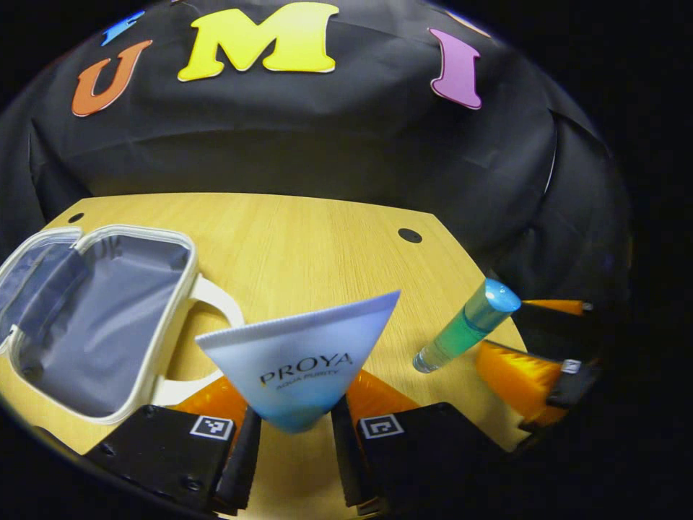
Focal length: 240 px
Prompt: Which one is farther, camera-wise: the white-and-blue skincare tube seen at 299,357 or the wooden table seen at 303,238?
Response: The wooden table is more distant.

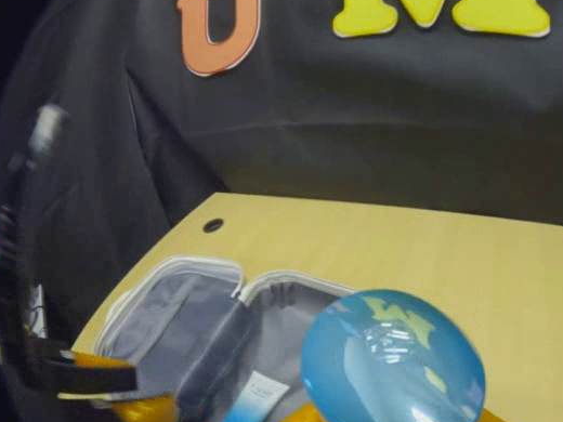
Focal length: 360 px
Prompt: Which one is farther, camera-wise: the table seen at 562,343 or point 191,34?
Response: Point 191,34 is more distant.

